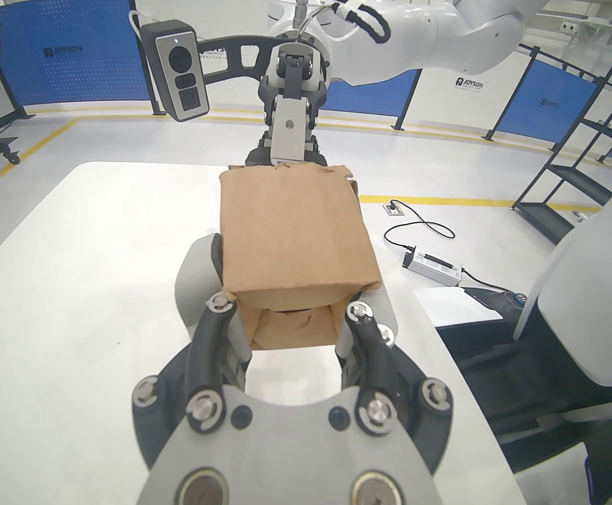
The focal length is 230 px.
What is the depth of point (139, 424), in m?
0.062
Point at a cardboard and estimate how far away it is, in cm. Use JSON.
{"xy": [298, 249], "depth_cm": 10.0}
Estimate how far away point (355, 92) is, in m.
2.576
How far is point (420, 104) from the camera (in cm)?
273.9
